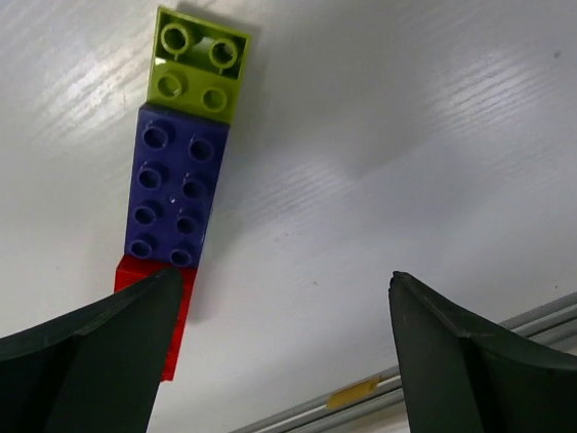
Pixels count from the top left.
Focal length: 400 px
The purple brick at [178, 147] is on the left or the right of the end effector?
Left.
Along the approach direction, how far must the gripper still advance to reach the purple brick (cm)? Roughly is fine.
4 centimeters.
